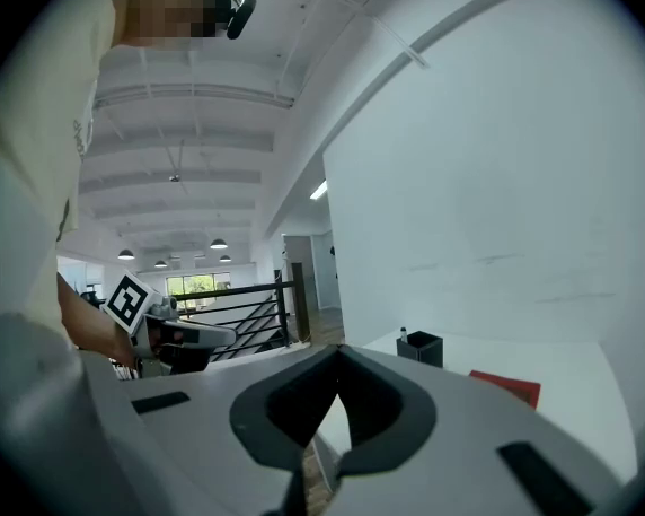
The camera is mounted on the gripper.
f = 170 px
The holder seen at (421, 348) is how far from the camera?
32.2 cm
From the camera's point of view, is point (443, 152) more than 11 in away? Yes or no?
Yes
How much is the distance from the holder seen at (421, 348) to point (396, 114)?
102.9 cm
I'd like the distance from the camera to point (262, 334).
297.4 cm
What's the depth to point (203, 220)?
461.9 cm
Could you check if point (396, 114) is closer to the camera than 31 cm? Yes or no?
No
